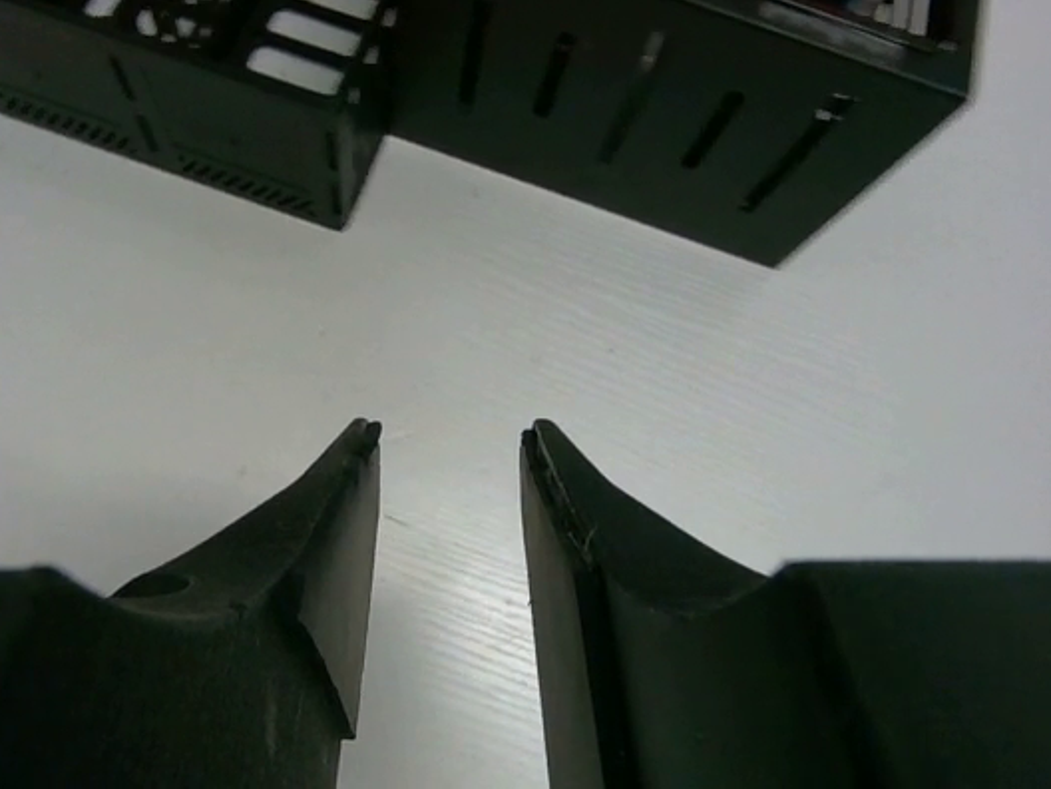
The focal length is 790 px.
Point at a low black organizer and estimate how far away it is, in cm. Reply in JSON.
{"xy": [653, 82], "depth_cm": 27.1}
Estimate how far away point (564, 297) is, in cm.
33.9
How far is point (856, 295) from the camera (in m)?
0.354
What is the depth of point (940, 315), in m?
0.355
